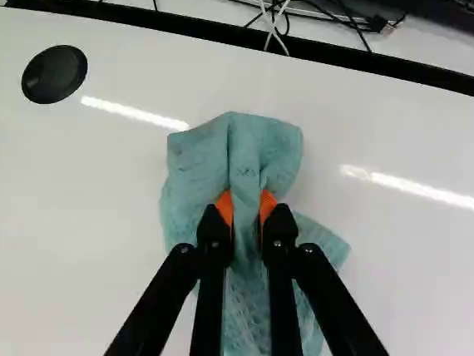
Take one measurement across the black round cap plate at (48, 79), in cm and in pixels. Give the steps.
Physical span ~ 9.1 cm
Endpoints: (29, 99), (79, 49)
Apparent span = sqrt((79 - 29)**2 + (99 - 49)**2) = 71 px
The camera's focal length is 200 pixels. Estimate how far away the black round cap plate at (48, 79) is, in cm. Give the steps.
Distance from the camera = focal length * physical span / apparent span = 200 * 9.1 / 71 = 25.6 cm
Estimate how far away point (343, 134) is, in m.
0.23
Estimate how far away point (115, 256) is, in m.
0.20
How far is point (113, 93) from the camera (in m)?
0.25
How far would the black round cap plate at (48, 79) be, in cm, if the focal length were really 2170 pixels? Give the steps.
Distance from the camera = focal length * physical span / apparent span = 2170 * 9.1 / 71 = 278.1 cm
